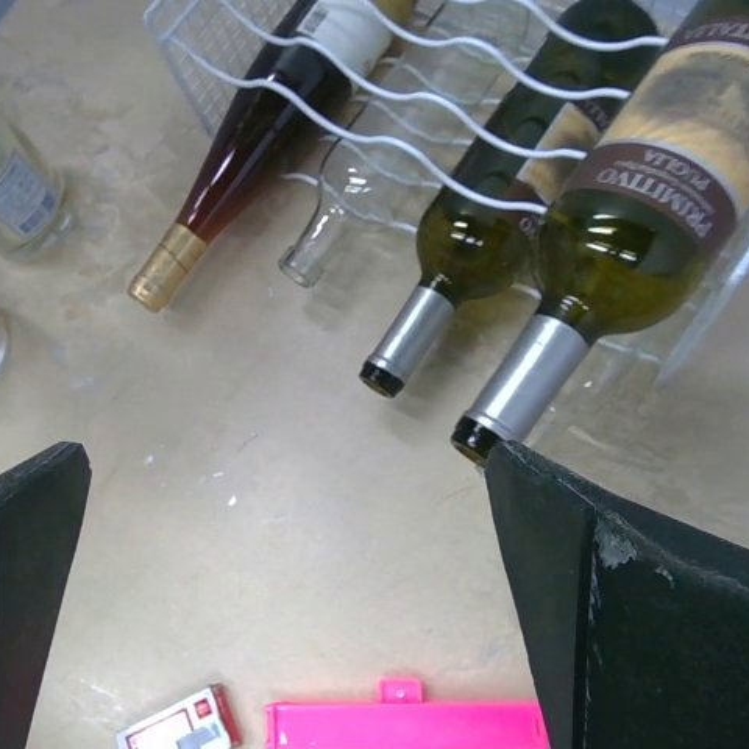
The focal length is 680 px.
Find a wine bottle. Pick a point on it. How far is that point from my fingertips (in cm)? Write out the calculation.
Where the fingertips would meet: at (286, 455), depth ≈ 15.0 cm
Wine bottle: at (678, 170), depth ≈ 27.6 cm
Ahead = object depth - fingertip depth = 27.6 - 15.0 = 12.6 cm
Right of the fingertips ≈ 15.9 cm
Down from the fingertips ≈ -10.3 cm
Straight-line distance = √(ahead² + right² + down²) = √(12.6² + 15.9² + (-10.3)²) = 22.8 cm
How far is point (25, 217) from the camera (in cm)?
52.5
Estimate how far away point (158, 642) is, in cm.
44.6
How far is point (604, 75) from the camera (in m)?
0.411
